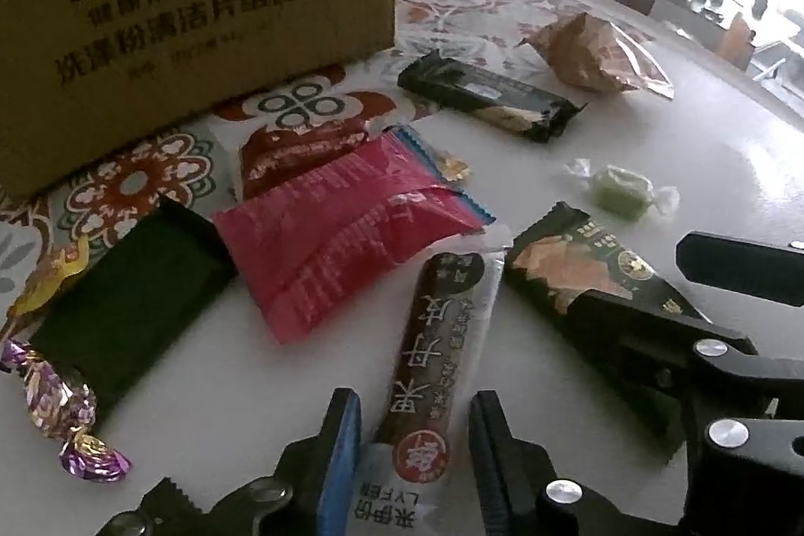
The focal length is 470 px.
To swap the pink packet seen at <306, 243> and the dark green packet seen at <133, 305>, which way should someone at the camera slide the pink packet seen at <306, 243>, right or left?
left

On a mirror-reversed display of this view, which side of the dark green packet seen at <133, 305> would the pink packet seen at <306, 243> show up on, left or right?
left

